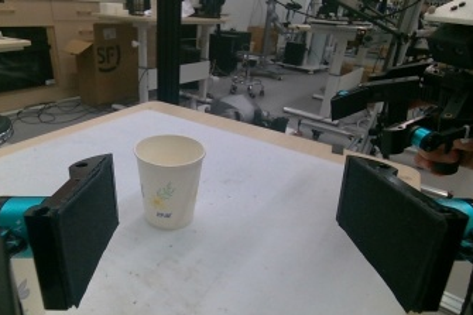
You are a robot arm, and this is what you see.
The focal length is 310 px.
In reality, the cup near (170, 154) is 56 mm wide.
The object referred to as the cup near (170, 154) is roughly 100 mm long.
